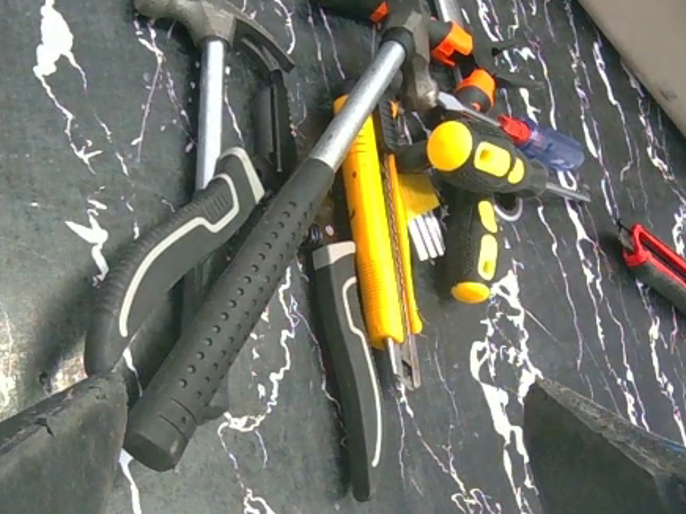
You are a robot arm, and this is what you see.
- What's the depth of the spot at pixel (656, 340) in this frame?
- 46.6 cm
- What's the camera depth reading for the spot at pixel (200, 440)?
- 22.6 cm
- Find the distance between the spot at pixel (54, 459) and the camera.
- 11.0 cm
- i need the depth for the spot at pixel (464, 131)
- 29.0 cm
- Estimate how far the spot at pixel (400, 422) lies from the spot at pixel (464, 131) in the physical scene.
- 12.6 cm
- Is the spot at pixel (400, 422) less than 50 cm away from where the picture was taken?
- yep
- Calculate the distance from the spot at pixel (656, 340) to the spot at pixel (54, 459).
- 44.4 cm
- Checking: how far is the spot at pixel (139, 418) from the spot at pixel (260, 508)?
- 7.0 cm
